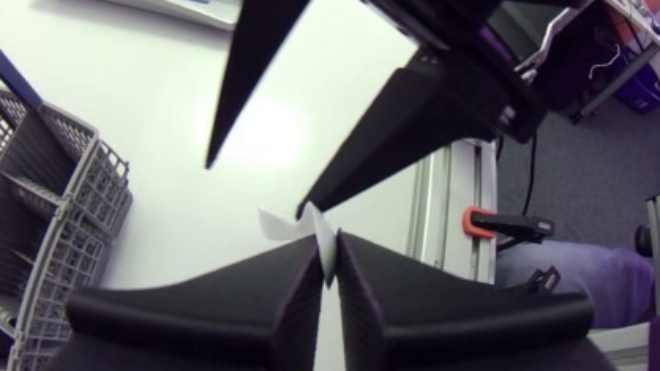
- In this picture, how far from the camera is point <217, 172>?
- roughly 34.1 cm
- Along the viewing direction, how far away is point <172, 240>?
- roughly 30.6 cm
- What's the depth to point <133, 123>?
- roughly 33.7 cm
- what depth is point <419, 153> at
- roughly 12.3 cm
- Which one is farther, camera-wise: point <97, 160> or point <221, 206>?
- point <221, 206>
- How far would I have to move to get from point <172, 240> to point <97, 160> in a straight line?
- roughly 11.7 cm
